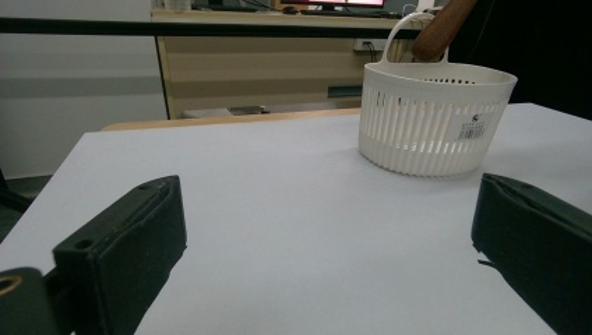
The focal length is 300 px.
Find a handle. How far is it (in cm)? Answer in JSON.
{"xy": [436, 36], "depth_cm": 30.0}
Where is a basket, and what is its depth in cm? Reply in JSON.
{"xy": [434, 103], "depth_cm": 28.4}
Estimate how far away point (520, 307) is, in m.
0.18
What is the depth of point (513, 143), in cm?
42.5
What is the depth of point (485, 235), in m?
0.09
